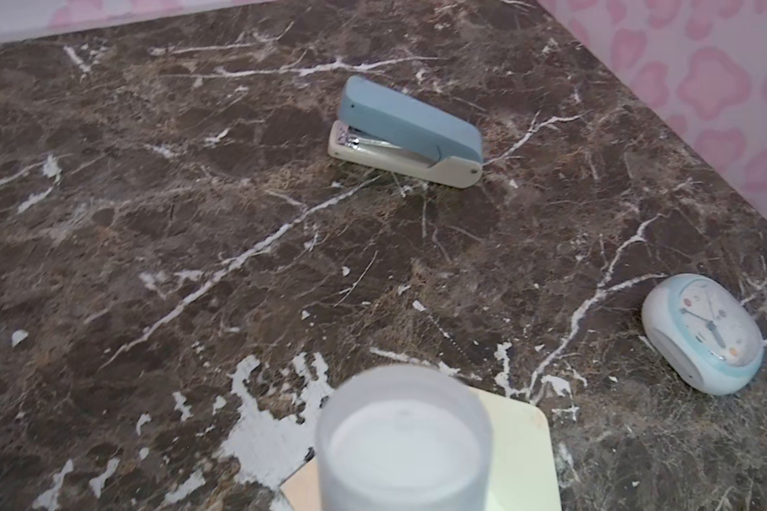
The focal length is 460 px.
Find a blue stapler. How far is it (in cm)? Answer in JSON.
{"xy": [408, 134], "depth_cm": 42.0}
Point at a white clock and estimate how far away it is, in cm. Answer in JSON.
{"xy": [705, 333], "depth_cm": 39.5}
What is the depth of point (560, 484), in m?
0.342
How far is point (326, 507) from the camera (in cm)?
6.2
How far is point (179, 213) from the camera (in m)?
0.378
